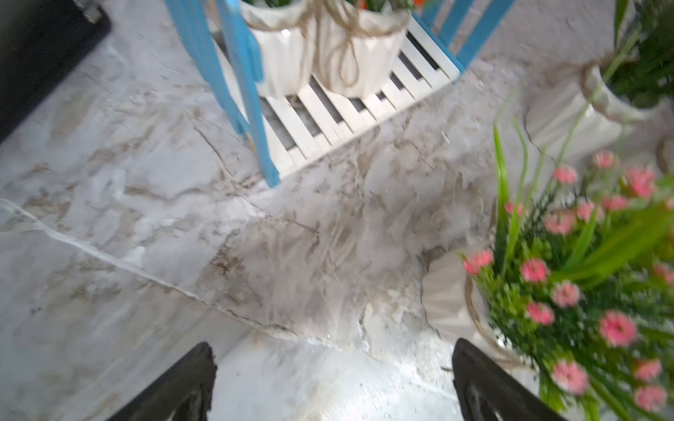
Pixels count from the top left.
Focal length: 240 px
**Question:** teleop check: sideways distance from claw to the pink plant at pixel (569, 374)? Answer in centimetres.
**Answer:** It comes to 10.2 centimetres to the right.

